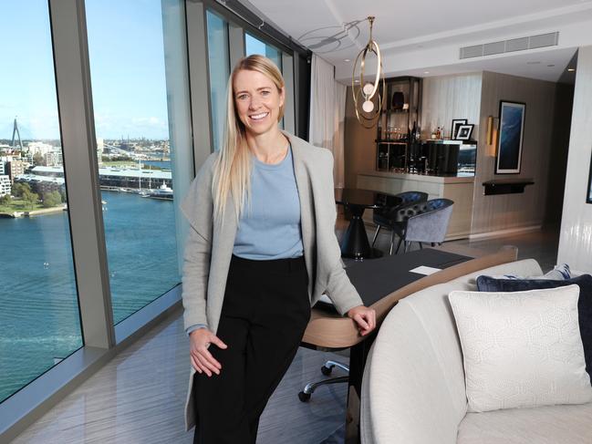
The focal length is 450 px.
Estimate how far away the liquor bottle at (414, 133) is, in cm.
765.6
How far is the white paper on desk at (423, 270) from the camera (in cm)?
209.6
